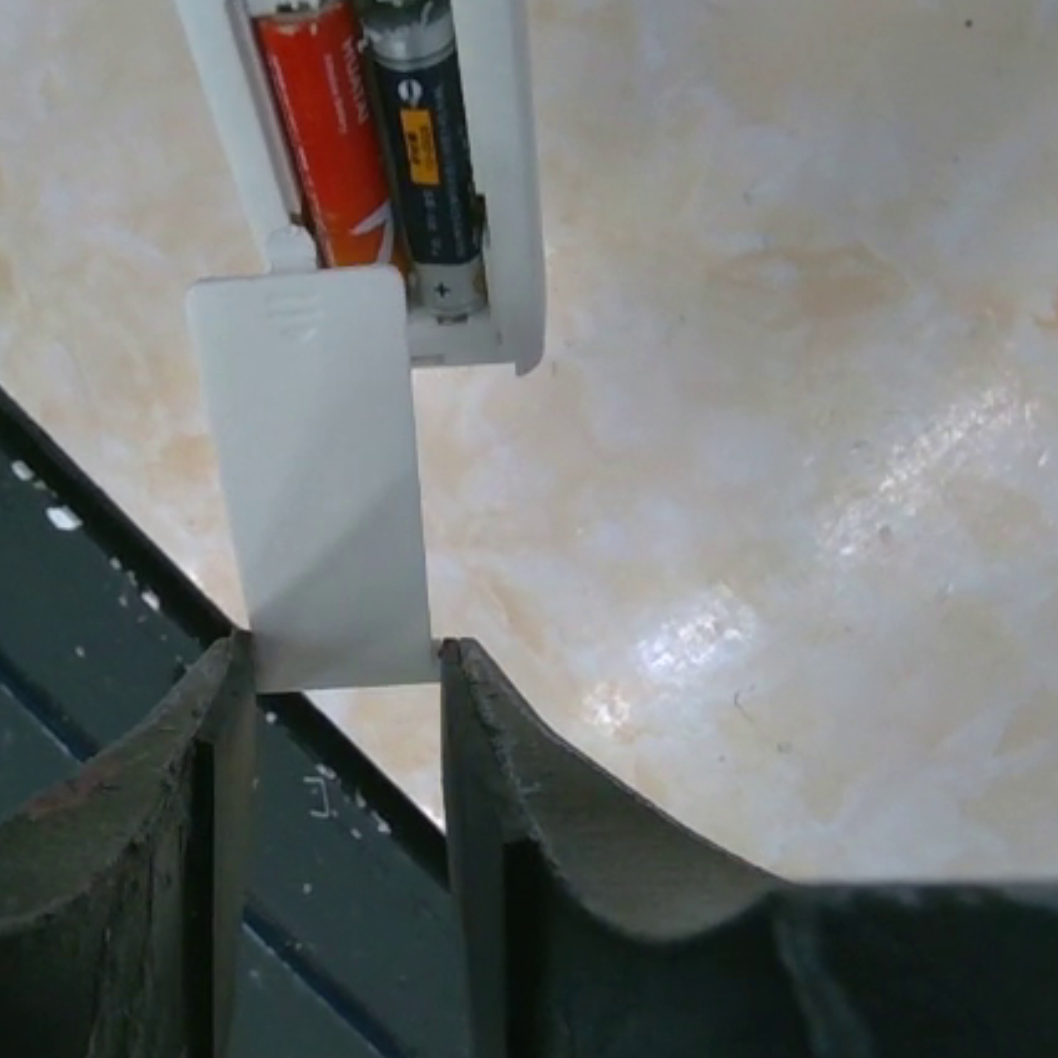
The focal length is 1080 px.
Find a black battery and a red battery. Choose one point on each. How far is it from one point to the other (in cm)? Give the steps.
Black battery: at (411, 38), depth ≈ 11.0 cm
Red battery: at (309, 38), depth ≈ 10.9 cm
Difference in the image plane ≈ 1.0 cm
Depth difference = 11.0 − 10.9 = 0.1 cm
Straight-line distance = √(difference in the image plane² + depth difference²) = √(1.0² + 0.1²) = 1.0 cm
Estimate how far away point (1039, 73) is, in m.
0.213
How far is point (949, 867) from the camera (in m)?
0.274
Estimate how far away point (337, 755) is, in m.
0.316
